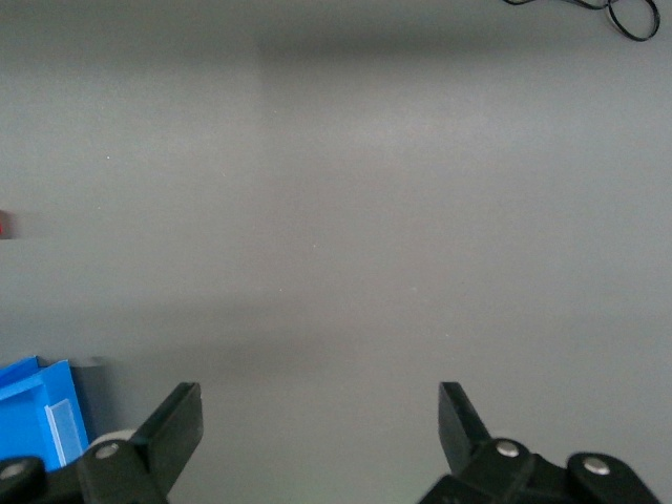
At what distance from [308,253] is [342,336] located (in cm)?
13.1

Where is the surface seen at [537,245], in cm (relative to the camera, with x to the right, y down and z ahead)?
(28.0, -1.2, 57.1)

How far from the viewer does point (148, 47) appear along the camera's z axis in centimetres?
52.0

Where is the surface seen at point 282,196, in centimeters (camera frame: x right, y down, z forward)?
(-7.6, -7.7, 55.4)

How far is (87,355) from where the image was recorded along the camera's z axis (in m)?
0.588

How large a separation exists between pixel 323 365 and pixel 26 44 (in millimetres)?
580

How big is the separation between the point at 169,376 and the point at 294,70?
1.528 ft

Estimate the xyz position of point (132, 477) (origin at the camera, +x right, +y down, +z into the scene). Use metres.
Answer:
(-0.047, 0.051, 0.091)

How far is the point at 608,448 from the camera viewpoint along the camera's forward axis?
62.6 cm

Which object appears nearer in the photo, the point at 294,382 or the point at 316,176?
the point at 316,176

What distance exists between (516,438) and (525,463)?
0.615 meters

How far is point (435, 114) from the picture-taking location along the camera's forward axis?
53.9 centimetres

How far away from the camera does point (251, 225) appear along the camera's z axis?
560mm

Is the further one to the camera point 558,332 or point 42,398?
point 558,332

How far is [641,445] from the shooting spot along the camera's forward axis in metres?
0.626

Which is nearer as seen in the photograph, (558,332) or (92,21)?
(92,21)

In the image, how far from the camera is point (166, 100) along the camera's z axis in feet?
1.742

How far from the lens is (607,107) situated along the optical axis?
0.541 meters

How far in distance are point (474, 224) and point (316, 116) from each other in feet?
0.855

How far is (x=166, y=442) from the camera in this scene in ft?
0.400

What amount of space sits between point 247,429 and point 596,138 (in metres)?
0.651
